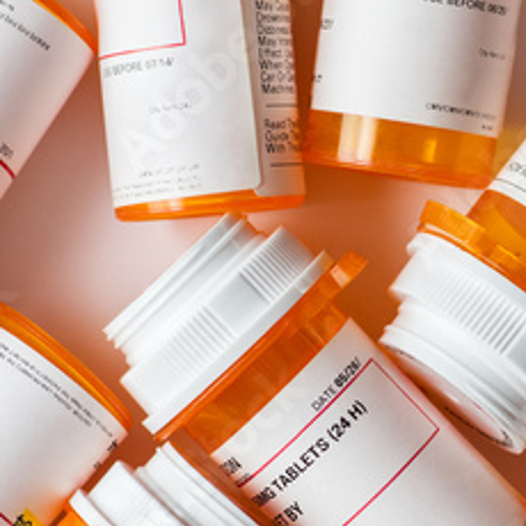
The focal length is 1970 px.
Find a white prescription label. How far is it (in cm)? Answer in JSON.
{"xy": [383, 492], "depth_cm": 31.0}
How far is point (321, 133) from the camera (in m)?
0.33
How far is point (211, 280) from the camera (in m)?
0.31
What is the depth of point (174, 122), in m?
0.32
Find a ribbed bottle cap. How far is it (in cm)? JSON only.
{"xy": [488, 346], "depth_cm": 30.8}
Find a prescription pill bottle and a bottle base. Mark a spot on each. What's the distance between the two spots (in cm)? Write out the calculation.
Prescription pill bottle: at (335, 444), depth ~ 30.8 cm
Bottle base: at (399, 149), depth ~ 32.0 cm
Gap in the image plane ~ 4.8 cm
Depth gap = 32.0 - 30.8 = 1.2 cm
Straight-line distance = sqrt(gap in the image plane**2 + depth gap**2) = sqrt(4.8**2 + 1.2**2) = 4.9 cm
